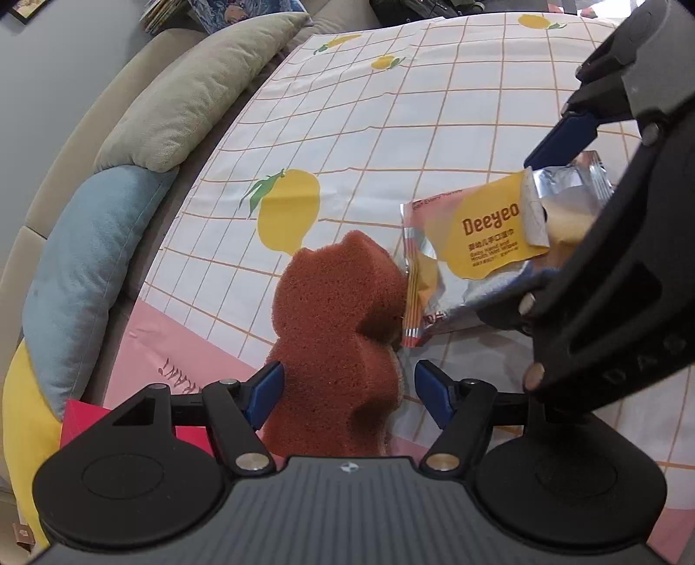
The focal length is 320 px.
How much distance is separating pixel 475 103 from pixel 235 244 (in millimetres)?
246

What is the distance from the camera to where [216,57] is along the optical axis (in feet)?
1.354

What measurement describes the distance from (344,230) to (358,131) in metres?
0.107

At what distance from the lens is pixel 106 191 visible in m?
0.395

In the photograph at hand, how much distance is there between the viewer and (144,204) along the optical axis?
407 mm

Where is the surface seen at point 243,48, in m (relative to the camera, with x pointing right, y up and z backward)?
(-0.184, 0.424, -0.426)

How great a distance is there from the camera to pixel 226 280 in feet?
0.904

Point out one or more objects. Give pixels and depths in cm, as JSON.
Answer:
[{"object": "brown sponge", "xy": [343, 339], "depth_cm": 13.8}, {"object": "wipes packet", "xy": [473, 243], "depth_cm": 14.2}]

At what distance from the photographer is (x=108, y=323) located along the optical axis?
0.418 meters

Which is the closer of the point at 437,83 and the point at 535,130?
the point at 535,130

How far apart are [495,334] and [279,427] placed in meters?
0.115

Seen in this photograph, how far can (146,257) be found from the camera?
43.1cm

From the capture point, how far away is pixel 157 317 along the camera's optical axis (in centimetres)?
31.8

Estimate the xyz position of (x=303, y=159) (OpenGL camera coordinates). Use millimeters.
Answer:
(-43, 125, -289)

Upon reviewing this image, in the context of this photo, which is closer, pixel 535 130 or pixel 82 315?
pixel 535 130

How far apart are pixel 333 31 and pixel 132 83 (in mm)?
790

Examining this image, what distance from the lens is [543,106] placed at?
7.16 inches
